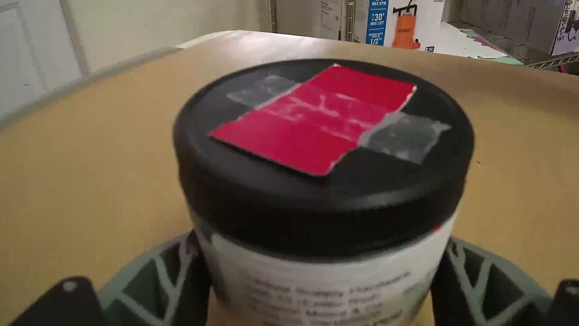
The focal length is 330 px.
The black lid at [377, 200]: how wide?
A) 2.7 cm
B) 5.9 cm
B
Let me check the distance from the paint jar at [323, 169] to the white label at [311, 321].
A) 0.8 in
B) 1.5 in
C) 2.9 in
B
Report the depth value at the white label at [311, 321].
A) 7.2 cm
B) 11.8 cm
A
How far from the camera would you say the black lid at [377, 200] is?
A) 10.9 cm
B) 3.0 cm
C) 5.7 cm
C
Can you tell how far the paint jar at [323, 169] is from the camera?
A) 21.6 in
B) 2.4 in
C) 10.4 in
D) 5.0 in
B
